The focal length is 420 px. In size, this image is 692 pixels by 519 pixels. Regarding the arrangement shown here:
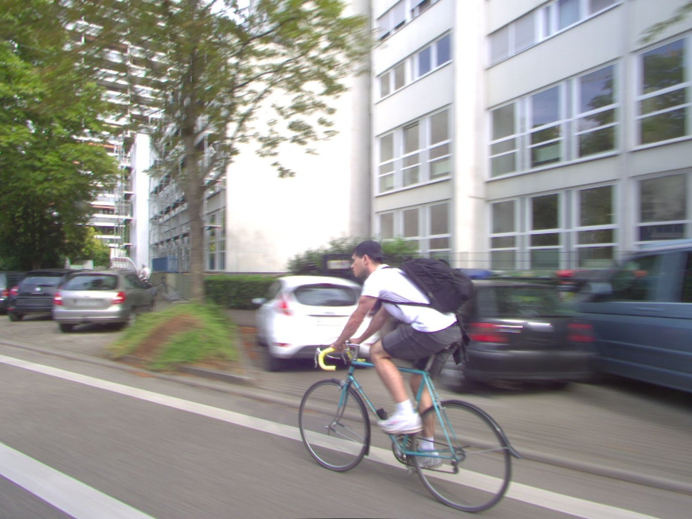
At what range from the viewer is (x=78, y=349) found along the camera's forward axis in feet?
26.3

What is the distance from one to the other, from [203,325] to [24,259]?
2362cm

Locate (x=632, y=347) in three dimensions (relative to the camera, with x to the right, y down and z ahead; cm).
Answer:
(363, 107, 537)

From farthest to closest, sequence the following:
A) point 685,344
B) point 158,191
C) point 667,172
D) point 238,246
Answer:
point 158,191 > point 238,246 > point 667,172 > point 685,344

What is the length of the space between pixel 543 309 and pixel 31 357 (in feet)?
27.2

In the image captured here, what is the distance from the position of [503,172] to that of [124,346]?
52.9ft

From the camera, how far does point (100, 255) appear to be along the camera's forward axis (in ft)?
153

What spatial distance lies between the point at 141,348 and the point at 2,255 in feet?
77.5

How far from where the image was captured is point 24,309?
12.4 meters

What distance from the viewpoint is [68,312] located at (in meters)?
9.80

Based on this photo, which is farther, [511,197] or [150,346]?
[511,197]

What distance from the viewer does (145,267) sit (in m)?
29.3

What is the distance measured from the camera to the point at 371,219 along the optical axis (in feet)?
76.4

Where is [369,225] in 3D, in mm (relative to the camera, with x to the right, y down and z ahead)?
(1270, -1760, 23317)

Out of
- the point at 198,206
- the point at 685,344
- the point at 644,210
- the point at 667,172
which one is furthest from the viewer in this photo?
the point at 644,210

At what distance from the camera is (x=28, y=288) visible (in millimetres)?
12587

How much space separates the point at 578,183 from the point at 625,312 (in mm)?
10424

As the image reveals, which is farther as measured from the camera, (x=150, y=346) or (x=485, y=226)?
(x=485, y=226)

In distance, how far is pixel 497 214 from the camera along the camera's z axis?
17992 mm

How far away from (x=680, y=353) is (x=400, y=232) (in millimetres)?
15371

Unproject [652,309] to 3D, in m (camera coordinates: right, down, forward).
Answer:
(3.71, 0.58, 5.15)

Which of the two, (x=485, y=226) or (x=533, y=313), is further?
(x=485, y=226)

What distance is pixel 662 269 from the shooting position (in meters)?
6.06
